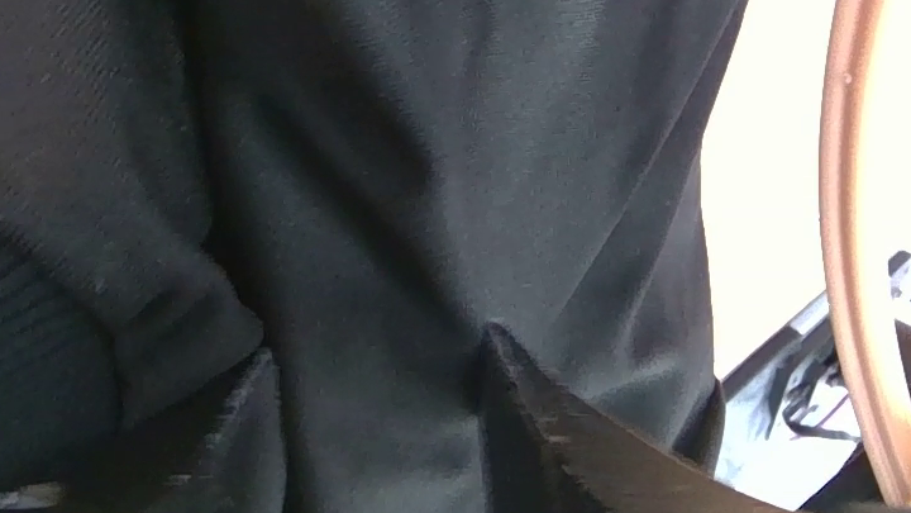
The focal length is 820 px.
lateral delta fingertips to the trousers at (x=405, y=153)
0.3 cm right
